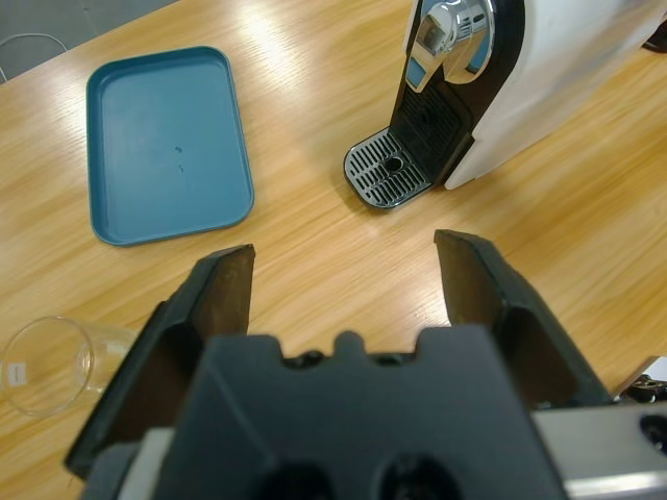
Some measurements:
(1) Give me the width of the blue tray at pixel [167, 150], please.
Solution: 16.9 cm
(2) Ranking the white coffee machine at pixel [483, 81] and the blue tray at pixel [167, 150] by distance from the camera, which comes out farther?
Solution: the blue tray
